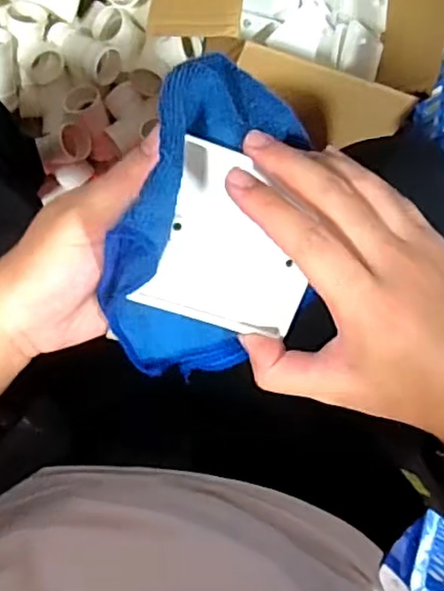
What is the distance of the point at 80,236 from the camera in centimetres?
29.2

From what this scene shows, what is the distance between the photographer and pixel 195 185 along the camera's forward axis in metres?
0.309

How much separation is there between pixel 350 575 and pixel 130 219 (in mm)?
316

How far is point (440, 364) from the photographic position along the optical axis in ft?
0.942

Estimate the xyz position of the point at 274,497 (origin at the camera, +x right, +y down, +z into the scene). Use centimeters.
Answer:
(3.3, 12.9, 41.8)

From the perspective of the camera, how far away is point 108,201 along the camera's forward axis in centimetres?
29.1

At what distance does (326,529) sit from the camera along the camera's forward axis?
43.5 centimetres

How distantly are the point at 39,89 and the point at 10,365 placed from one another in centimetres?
71.9

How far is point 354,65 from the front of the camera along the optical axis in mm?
860

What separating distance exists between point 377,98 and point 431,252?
51.6 cm

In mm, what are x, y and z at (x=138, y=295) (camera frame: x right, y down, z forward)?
(-43, 0, 322)

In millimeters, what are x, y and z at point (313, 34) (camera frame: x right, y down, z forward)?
(119, -346, 853)

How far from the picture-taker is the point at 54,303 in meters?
0.307

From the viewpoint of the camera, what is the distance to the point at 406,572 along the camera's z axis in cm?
70.8

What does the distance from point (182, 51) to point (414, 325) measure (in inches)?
28.55

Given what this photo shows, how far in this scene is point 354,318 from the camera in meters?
0.272
